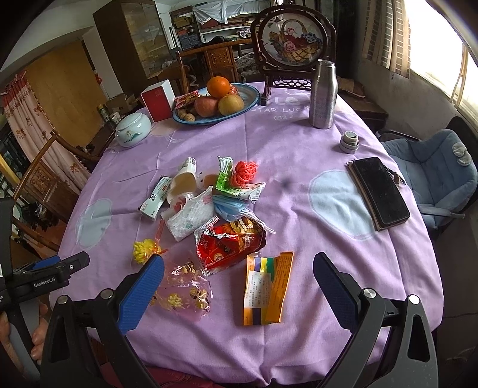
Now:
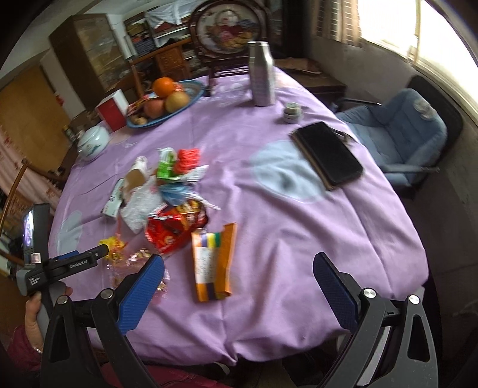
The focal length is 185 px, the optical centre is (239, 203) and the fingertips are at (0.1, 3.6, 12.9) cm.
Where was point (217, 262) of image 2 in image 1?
[268, 289]
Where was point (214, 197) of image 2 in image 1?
[270, 219]
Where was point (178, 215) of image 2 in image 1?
[234, 235]
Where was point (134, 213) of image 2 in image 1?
[181, 221]
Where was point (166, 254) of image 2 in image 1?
[211, 270]
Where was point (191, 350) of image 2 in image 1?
[225, 371]
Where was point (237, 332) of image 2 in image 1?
[276, 358]
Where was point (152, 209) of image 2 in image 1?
[203, 221]
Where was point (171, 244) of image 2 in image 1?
[218, 262]
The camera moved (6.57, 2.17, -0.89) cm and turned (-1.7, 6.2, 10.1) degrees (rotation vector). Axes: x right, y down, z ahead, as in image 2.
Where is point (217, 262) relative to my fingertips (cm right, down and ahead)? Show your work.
In image 1: (268, 289)
Lens distortion: too large to triangulate
Depth by eye ≈ 26.0 cm
Right of the camera ≈ -3.3 cm
Down from the camera ≈ 8.7 cm
From the fingertips = (right, down, depth) − fingertips = (-3.3, 8.7, 26.0) − (0.1, 3.6, 12.9) = (-3.4, 5.1, 13.1) cm
If I closed now, would that point be between the fingertips? no
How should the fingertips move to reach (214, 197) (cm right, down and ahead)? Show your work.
In image 1: (270, 219)
Lens distortion: small
With the camera's turn undone = (270, 219) rotated by (1.7, -6.2, -10.1) degrees = (252, 209)
Disparity in x = 252 − 214 = 38 px
Pixels from centre = 252 − 239 = 13 px
Depth = (focal length × move right − pixels from centre × move ahead) ÷ disparity = (185 × 6.57 − 13 × (-0.89)) ÷ 38 = (1215.45 − (-11.57)) ÷ 38 = 1227.02 ÷ 38 = 32.3 cm
Right of the camera = (x − centre x) × depth ÷ focal length = (214 − 239) × 32.3 ÷ 185 = -4.4 cm
Down from the camera = (y − centre y) × depth ÷ focal length = (197 − 203) × 32.3 ÷ 185 = -1.0 cm
From the fingertips = (right, down, depth) − fingertips = (-4.4, -1.0, 32.3) − (0.1, 3.6, 12.9) = (-4.5, -4.6, 19.4) cm
If I closed now, would that point be between the fingertips? no
